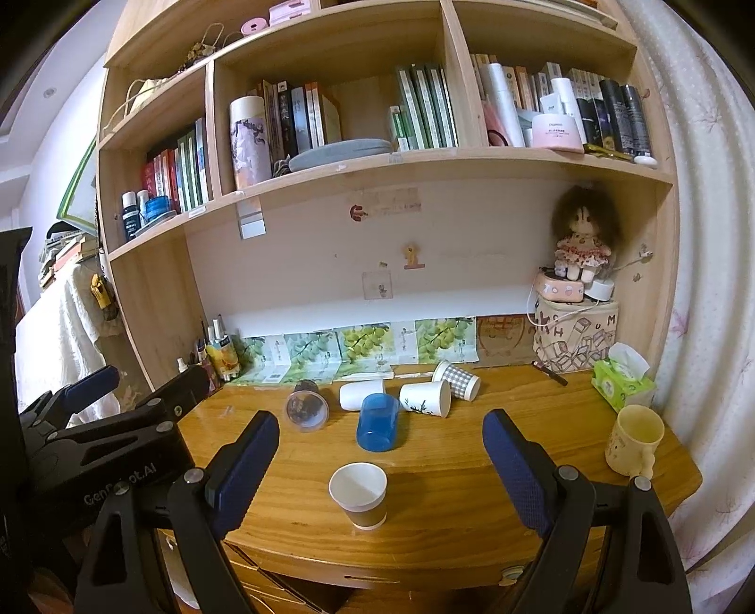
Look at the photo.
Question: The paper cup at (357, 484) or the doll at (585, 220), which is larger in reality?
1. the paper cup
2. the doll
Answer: 2. the doll

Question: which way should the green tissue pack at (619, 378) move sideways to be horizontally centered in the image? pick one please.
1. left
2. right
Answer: 1. left

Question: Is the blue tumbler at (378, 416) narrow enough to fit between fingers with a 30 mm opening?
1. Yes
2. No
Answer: 2. No

